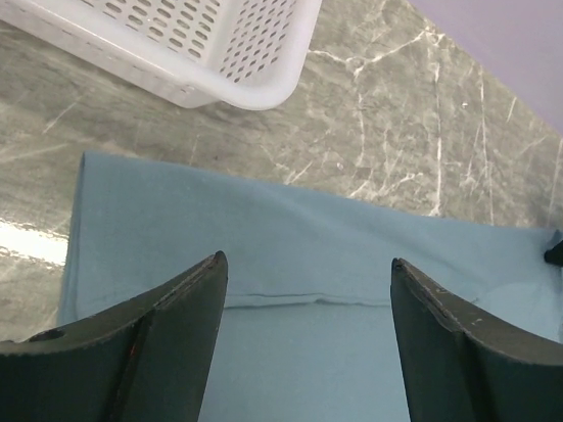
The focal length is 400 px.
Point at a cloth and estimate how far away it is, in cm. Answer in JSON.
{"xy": [306, 384], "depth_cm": 33.5}
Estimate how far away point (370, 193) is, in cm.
41.8
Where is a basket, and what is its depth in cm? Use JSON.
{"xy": [198, 37], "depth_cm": 33.0}
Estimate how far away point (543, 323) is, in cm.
55.9
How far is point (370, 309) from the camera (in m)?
0.39
